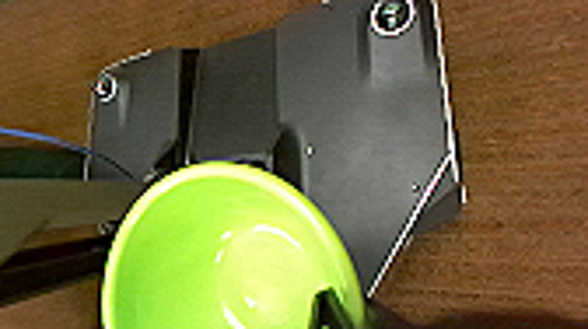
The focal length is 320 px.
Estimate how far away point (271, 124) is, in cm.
50.4
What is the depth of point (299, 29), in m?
0.48
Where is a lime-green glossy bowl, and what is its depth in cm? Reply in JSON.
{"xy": [229, 250], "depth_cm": 17.1}
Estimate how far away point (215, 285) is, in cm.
16.9
